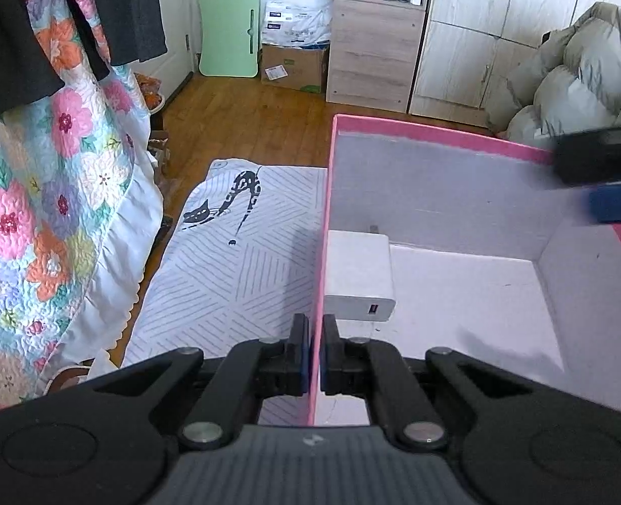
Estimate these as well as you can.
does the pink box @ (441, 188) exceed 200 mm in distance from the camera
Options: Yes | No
Yes

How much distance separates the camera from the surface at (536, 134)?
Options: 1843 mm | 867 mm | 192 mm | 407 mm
867 mm

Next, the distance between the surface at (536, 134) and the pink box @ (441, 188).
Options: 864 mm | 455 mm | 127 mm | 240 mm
864 mm

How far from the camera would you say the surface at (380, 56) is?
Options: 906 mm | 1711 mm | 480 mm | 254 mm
1711 mm

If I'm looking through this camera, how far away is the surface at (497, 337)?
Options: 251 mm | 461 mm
251 mm

